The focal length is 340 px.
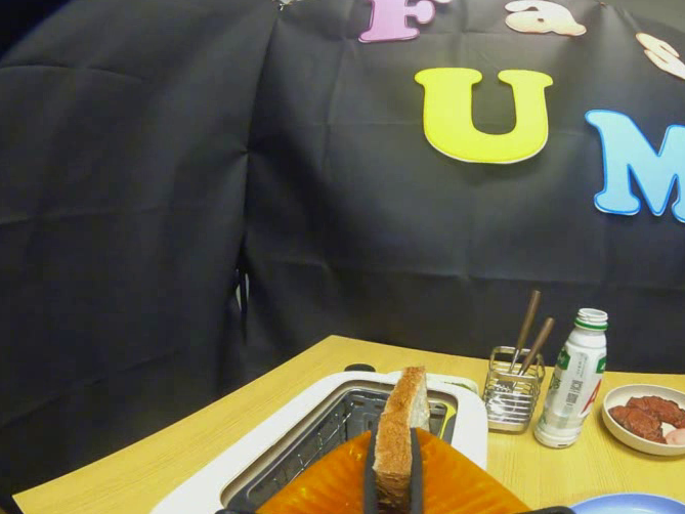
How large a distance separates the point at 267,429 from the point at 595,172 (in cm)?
78.7

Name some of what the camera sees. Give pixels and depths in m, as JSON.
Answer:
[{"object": "booth wall", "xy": [141, 227], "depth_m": 0.629}, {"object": "table", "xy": [162, 453], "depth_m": 0.307}]

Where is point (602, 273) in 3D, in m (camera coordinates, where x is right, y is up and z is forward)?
(0.545, -0.021, 0.557)

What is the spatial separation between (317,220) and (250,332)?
0.408 m

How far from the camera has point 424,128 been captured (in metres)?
0.713

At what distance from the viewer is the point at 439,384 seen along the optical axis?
0.700 feet

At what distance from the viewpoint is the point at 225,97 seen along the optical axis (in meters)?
0.761

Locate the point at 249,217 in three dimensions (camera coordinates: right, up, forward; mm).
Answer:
(-254, 127, 887)

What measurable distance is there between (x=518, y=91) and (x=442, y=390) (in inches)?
31.03

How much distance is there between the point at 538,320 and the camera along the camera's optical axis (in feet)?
2.008

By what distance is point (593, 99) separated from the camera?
55.6 centimetres

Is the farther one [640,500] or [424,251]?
[424,251]

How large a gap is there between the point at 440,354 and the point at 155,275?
0.648 metres

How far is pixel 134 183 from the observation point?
0.600 meters

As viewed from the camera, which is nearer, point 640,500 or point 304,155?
point 640,500

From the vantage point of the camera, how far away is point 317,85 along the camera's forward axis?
32.01 inches

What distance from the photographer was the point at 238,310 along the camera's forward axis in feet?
2.966

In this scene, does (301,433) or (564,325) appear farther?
(564,325)
